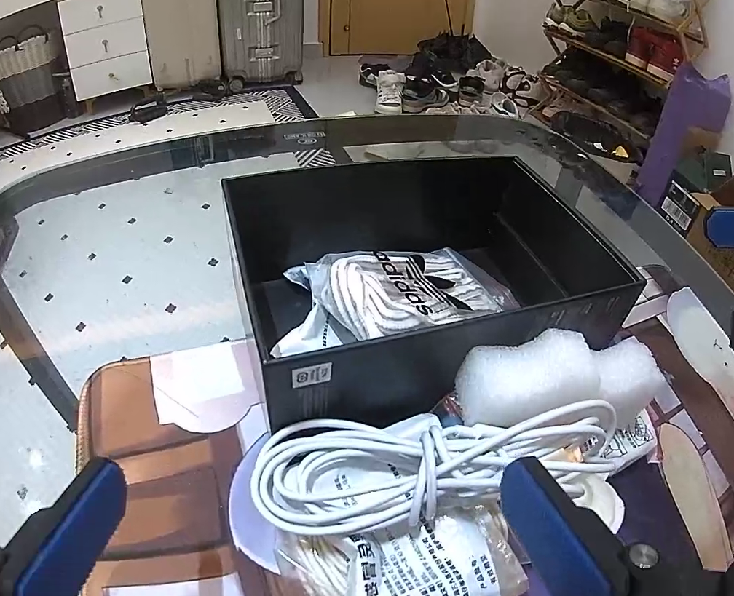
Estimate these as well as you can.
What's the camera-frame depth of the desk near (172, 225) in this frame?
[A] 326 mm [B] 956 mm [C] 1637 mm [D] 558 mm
[A]
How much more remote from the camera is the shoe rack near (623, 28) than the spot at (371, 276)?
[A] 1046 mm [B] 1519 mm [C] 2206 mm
[A]
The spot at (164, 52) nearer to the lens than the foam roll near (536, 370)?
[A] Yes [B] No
[B]
